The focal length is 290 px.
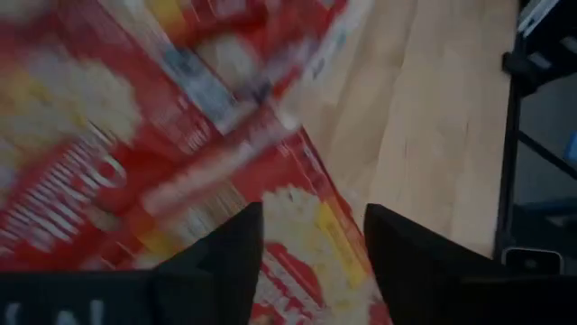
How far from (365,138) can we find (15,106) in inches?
10.03

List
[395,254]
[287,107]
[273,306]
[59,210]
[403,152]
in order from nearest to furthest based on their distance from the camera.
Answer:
[395,254], [59,210], [273,306], [287,107], [403,152]

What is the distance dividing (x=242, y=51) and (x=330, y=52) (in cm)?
10.9

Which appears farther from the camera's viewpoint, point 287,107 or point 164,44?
point 287,107

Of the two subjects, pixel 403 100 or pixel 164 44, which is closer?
pixel 164 44

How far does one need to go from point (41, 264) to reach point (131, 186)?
5.7 cm

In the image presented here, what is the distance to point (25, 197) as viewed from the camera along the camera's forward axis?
0.153 meters

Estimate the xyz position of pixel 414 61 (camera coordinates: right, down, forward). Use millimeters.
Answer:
(143, -120, 337)

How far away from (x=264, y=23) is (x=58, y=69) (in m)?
0.131

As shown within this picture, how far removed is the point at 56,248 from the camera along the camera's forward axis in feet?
0.507

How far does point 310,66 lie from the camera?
0.861 feet

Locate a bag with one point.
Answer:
[297, 217]

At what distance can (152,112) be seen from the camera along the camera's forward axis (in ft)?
0.606

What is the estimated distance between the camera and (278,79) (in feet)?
0.760

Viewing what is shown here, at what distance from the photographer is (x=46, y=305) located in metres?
0.034

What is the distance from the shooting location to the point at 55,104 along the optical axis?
6.44 inches

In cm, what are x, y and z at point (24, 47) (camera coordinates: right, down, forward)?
(-13.8, -6.1, 15.1)

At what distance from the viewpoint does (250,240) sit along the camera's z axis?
0.080 metres
